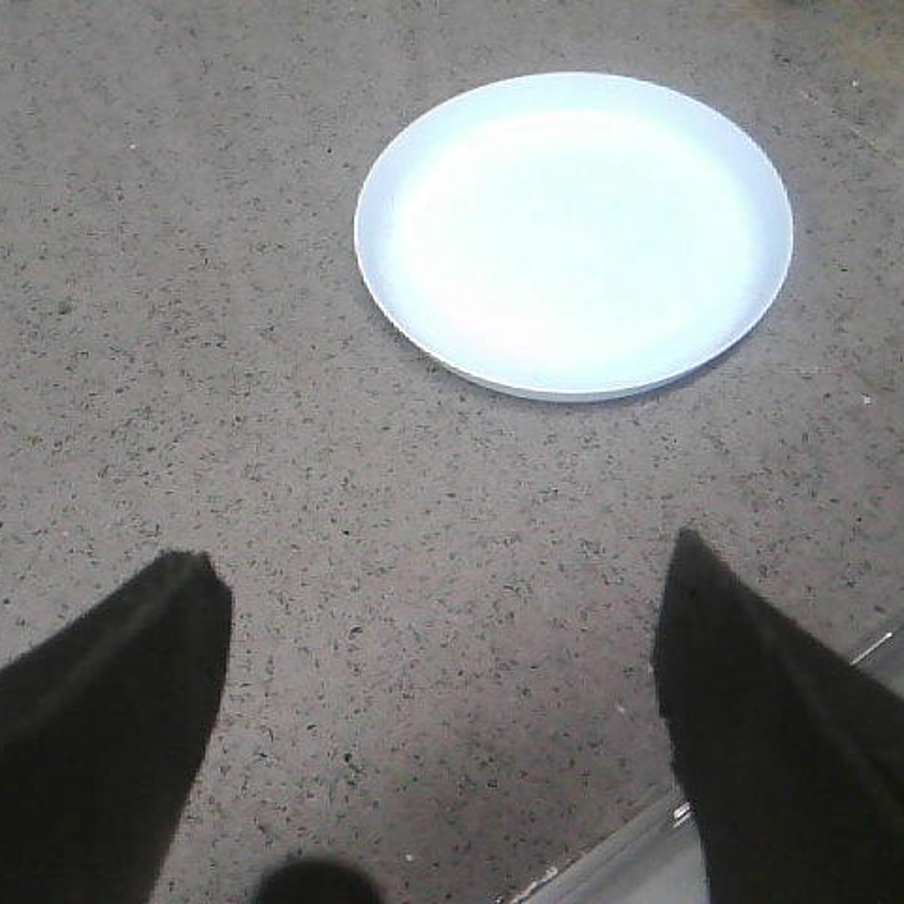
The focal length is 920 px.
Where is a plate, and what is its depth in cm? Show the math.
Location: (573, 234)
Edge pixels: (355, 237), (791, 237)
Span in the image = 791 - 355 = 436 px
Actual span ~ 18.1 cm
Depth = focal length * actual span / span in the image = 920 * 18.1 / 436 = 38.2 cm
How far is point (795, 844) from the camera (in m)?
0.08
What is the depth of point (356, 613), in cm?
32.3
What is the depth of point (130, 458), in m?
0.36
